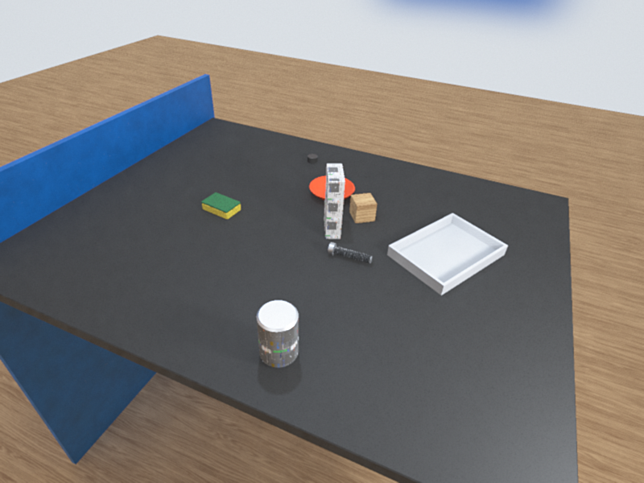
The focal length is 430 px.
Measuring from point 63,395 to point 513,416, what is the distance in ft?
4.414

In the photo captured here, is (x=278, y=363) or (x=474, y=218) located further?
(x=474, y=218)

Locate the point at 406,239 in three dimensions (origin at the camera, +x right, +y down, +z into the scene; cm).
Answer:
(21.4, -0.5, 108.5)

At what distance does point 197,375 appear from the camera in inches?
30.90

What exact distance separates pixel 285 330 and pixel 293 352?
0.075 meters

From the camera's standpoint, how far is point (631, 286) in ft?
7.809

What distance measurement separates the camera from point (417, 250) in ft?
3.570

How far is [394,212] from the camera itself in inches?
48.30

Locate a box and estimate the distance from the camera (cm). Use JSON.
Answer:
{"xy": [334, 200], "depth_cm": 104.6}

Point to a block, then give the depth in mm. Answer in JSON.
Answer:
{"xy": [363, 208], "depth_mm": 1152}

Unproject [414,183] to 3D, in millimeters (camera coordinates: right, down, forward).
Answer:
(293, -182, 1356)

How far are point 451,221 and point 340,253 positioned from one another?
1.154 ft

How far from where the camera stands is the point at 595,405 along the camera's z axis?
1.794 m

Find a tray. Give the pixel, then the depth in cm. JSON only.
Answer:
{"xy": [447, 252], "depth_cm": 108.8}

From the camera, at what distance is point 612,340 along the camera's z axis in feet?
6.800

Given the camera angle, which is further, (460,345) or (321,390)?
(460,345)

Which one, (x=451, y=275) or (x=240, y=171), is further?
(x=240, y=171)

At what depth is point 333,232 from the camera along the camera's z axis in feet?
3.627

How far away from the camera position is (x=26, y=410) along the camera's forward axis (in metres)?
1.685

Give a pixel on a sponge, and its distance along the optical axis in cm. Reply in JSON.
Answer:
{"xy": [221, 205], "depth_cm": 117.3}

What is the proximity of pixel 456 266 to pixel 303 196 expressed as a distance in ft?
1.606
